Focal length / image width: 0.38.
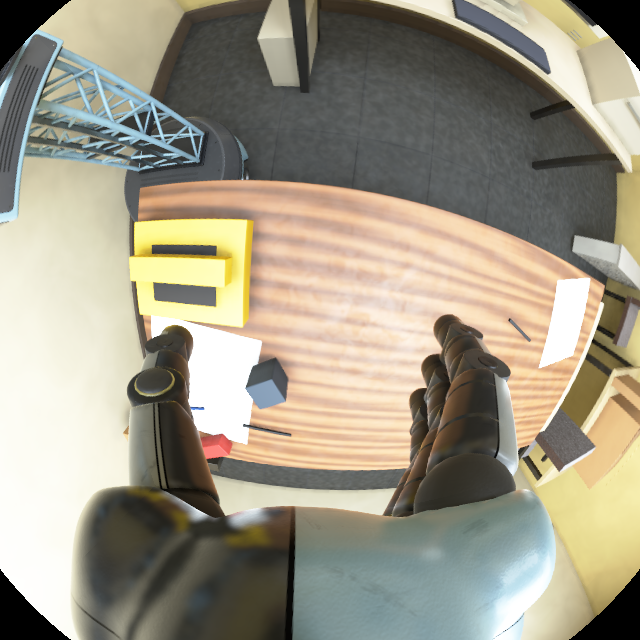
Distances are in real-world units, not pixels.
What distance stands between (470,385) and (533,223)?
182.1 cm

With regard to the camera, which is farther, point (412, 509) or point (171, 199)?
point (171, 199)

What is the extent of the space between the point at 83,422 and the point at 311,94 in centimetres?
197.5

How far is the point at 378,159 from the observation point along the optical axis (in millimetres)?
1011

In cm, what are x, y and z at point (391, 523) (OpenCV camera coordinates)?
(1.1, 3.2, 2.8)

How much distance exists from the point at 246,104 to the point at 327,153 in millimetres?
532

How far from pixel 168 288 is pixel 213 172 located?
0.650 m

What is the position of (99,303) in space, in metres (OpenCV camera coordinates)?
(-1.079, -0.081, 0.851)

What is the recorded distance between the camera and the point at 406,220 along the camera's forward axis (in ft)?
1.321

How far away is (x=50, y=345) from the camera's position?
543mm

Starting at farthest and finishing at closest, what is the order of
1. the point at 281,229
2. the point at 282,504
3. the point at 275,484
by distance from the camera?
the point at 275,484, the point at 282,504, the point at 281,229

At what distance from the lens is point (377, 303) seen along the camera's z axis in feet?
1.514

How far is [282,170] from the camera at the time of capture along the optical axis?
1.032 metres

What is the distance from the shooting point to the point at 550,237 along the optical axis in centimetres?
111.0

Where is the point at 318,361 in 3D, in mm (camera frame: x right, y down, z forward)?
(-3, 87, 507)

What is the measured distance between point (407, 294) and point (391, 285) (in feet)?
0.128

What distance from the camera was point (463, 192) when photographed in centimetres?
105.5

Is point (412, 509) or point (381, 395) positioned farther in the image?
point (381, 395)

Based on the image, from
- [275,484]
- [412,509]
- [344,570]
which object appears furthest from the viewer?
[275,484]

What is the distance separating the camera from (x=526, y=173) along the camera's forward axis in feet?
3.167

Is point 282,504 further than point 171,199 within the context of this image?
Yes

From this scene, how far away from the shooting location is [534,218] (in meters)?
1.073

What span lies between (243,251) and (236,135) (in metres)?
1.047
